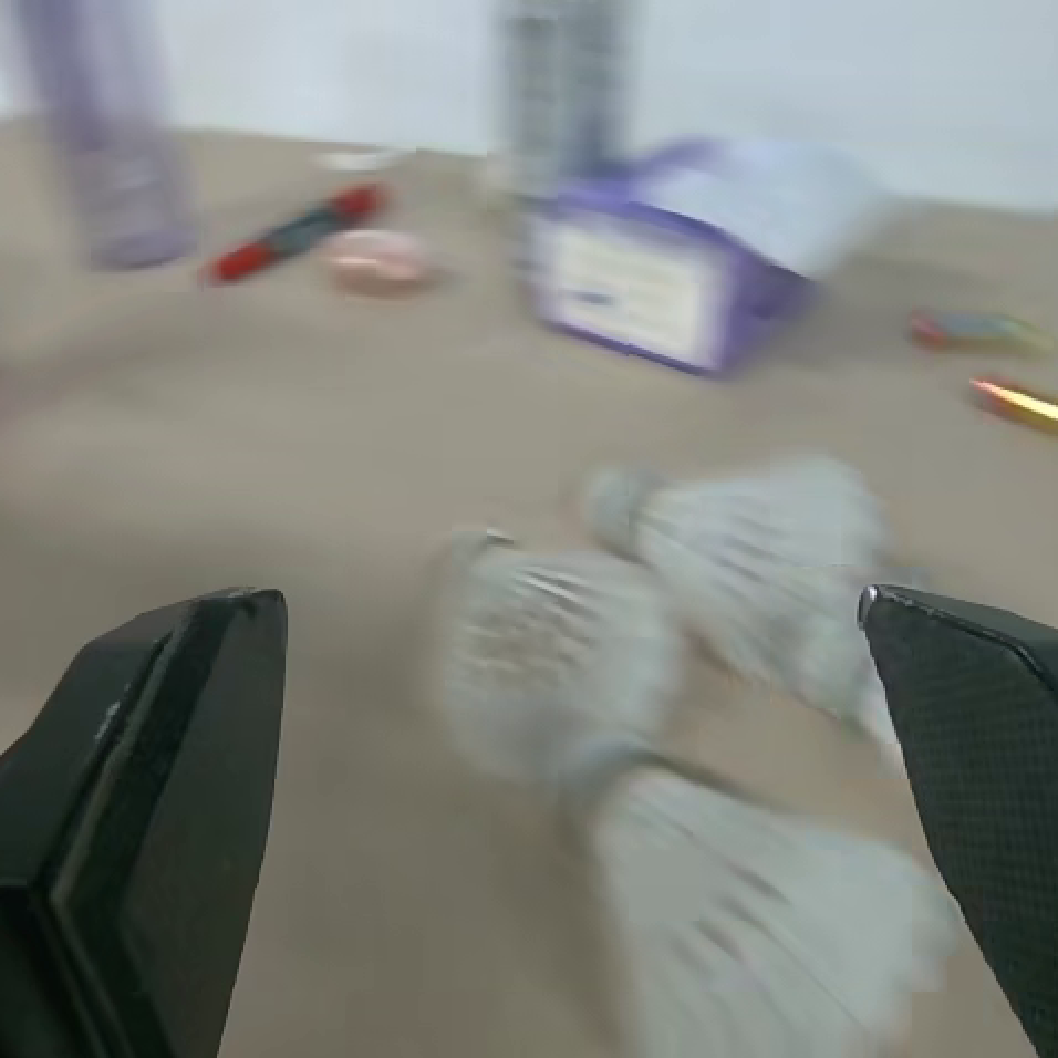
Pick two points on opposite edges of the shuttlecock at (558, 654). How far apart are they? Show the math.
Actual size ~ 6.0 cm
Opposite edges: (534, 780), (578, 552)
Apparent size = sqrt((578 - 534)**2 + (780 - 552)**2) = 232 px
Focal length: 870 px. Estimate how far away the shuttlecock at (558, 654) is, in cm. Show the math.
Distance = focal length * actual size / apparent size = 870 * 6.0 / 232 = 22.5 cm
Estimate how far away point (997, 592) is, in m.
0.254
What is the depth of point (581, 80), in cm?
38.9
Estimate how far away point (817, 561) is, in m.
0.243
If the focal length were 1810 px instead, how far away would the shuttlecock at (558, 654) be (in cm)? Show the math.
Distance = focal length * actual size / apparent size = 1810 * 6.0 / 232 = 46.8 cm
